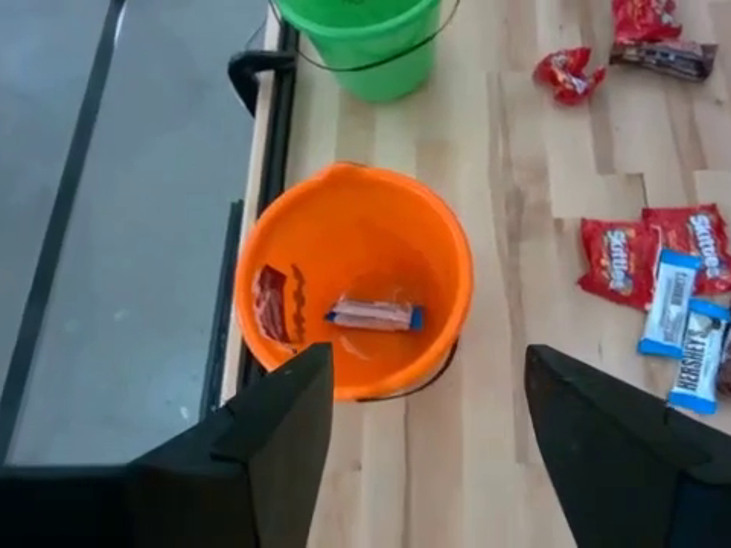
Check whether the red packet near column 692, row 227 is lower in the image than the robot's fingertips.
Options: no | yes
no
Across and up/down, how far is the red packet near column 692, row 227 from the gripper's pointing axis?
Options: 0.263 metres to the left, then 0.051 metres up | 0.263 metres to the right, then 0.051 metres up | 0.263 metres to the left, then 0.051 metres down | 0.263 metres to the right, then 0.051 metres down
0.263 metres to the right, then 0.051 metres down
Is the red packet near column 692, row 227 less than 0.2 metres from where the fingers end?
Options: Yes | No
No
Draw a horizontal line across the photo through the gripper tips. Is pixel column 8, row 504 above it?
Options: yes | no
no
